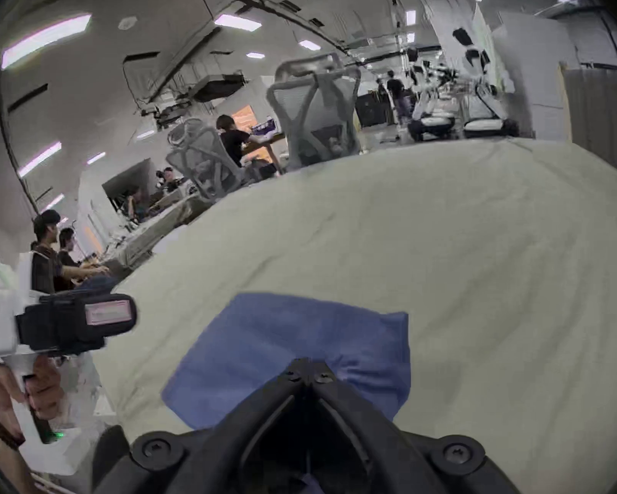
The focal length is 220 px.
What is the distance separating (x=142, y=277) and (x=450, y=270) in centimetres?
93.0

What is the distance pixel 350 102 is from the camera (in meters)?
0.994

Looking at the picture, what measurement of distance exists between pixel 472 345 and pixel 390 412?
0.090 m

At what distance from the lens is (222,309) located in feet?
1.014

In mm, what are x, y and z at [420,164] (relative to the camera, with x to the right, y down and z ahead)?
(319, -241, 545)

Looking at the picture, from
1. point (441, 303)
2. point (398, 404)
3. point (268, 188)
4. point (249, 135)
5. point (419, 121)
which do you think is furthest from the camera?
point (419, 121)

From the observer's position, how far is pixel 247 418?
5.6 centimetres

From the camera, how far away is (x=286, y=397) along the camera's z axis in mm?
71

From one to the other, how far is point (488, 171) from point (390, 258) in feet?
1.280

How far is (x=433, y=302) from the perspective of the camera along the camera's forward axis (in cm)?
19.0

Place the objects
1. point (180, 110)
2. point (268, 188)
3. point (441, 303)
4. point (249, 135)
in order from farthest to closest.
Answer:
point (180, 110)
point (249, 135)
point (268, 188)
point (441, 303)

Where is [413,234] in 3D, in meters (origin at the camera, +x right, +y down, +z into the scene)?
(0.153, -0.020, 0.293)

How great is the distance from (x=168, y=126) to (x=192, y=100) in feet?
3.766

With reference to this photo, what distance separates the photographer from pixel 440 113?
2.881 metres

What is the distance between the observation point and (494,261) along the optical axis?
0.636 feet

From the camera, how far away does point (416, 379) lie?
0.445ft

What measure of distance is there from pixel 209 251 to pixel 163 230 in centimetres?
150.8

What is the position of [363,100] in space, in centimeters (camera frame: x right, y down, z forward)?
(164.3, -453.0, 560.2)

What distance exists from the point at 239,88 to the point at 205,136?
6.326 metres

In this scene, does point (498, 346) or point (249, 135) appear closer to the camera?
point (498, 346)

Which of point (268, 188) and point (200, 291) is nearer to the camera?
point (200, 291)

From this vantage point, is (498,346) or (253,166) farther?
(253,166)

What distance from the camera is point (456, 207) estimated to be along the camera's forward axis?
312 mm
